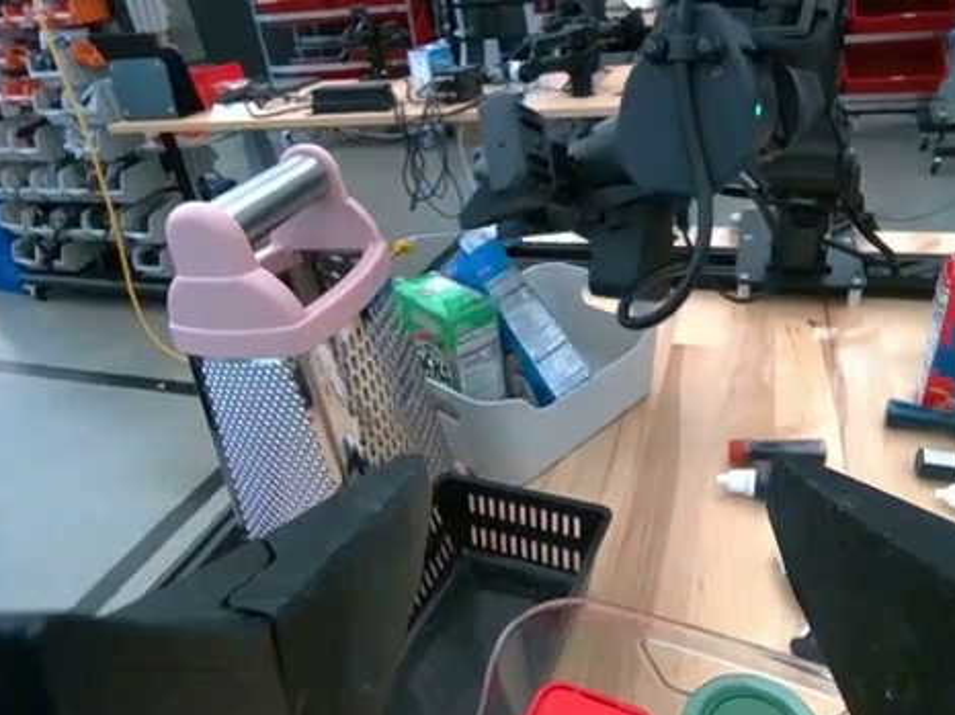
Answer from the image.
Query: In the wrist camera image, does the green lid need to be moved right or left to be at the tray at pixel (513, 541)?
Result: left
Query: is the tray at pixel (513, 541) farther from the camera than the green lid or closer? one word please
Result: farther
